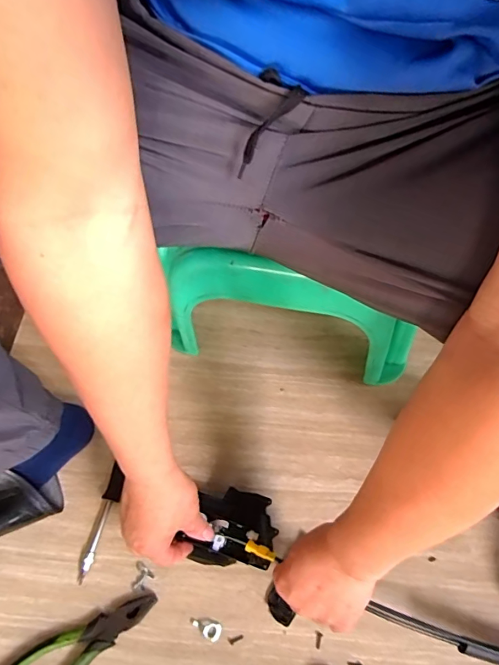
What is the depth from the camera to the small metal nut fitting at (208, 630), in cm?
51.0
